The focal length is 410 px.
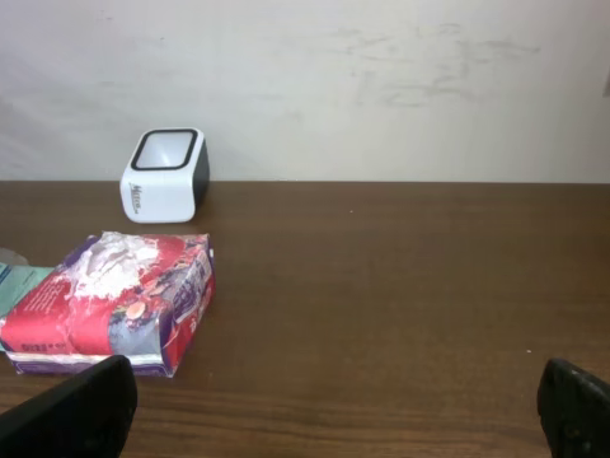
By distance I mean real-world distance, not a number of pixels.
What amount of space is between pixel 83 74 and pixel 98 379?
0.634 metres

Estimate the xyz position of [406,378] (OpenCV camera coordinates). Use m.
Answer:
(0.075, 0.111, 0.301)

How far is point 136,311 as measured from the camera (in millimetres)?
299

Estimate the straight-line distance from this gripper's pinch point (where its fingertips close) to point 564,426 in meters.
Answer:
0.049

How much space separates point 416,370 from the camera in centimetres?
30.6

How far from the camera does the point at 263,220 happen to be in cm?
53.1

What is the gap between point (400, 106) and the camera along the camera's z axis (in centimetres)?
56.6

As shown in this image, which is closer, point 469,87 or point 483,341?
point 483,341

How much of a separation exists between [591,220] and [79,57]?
713 mm

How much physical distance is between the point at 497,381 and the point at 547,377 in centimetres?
23.5

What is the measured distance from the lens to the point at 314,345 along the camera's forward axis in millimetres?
338

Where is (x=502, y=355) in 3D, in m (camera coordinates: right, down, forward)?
(0.155, 0.099, 0.312)

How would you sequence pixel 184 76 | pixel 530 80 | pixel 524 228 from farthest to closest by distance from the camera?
pixel 184 76 > pixel 530 80 > pixel 524 228

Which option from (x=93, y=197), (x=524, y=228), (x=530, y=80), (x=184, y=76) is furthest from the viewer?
(x=93, y=197)

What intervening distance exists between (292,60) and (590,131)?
1.401ft

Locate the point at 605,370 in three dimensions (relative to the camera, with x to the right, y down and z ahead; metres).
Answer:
(0.226, 0.107, 0.292)

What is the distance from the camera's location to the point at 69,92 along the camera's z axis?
616 mm

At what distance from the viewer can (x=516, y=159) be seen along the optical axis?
582mm

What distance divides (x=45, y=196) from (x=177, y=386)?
46.5cm

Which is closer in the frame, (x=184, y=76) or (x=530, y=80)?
(x=530, y=80)

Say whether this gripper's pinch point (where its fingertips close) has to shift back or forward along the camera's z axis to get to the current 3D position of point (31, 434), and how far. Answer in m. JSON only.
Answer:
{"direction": "back", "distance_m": 0.027}

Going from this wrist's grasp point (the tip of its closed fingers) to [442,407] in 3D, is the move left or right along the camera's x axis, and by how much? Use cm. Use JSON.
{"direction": "right", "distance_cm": 8.9}

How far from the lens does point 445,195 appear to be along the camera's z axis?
567 mm

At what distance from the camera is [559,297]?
0.367m

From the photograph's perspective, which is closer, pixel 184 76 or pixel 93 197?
pixel 184 76

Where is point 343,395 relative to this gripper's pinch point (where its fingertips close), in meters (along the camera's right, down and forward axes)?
(0.022, 0.084, 0.199)

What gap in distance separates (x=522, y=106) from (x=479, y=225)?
0.194 m
